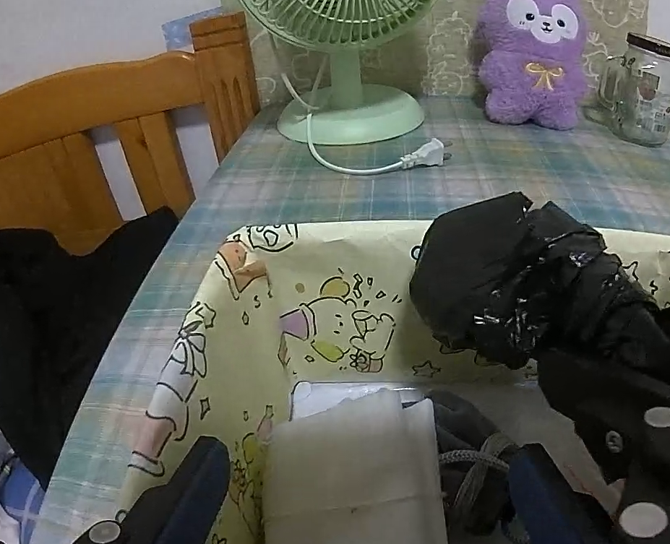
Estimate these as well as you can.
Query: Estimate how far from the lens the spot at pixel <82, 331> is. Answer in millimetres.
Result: about 614 mm
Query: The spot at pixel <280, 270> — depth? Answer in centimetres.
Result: about 17.6 cm
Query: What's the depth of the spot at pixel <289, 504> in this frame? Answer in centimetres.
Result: about 13.3 cm
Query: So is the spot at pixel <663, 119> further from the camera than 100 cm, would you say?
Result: no
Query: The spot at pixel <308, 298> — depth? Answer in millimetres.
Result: about 183 mm
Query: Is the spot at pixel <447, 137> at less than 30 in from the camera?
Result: yes
